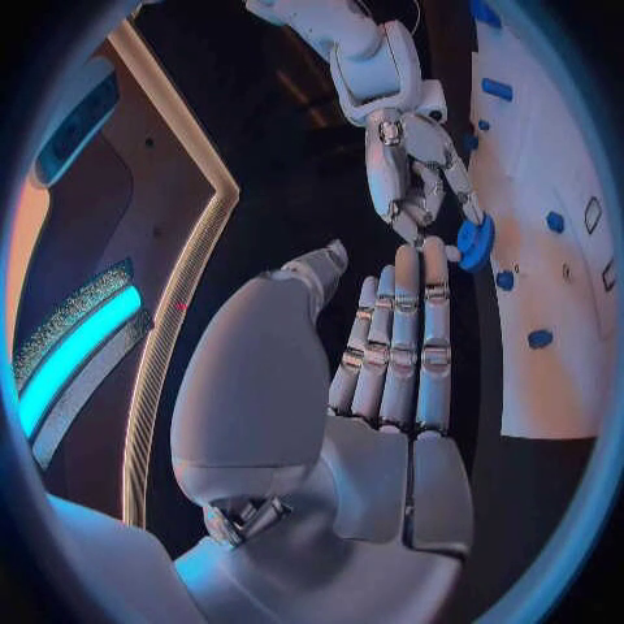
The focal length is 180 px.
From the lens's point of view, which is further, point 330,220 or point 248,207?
point 248,207

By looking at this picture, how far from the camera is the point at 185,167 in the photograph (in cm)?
117.5

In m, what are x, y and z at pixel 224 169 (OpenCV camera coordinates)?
(-0.964, -1.203, 1.469)

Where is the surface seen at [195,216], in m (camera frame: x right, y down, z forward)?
(-1.128, -0.718, 1.325)

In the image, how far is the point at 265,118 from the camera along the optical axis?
108.4 cm

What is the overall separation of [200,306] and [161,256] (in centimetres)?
52.3

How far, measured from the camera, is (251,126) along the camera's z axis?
3.800 ft

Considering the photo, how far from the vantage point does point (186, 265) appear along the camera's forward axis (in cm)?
126.0

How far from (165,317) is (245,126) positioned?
1.51m

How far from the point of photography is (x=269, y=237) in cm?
107.3

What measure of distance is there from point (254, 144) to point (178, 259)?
3.511ft

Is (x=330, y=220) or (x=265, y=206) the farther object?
(x=265, y=206)

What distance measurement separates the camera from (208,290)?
47.99 inches

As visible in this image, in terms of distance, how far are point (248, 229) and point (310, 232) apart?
597mm

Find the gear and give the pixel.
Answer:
(473,242)

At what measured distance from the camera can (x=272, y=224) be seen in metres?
1.11

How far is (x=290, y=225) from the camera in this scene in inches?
40.00
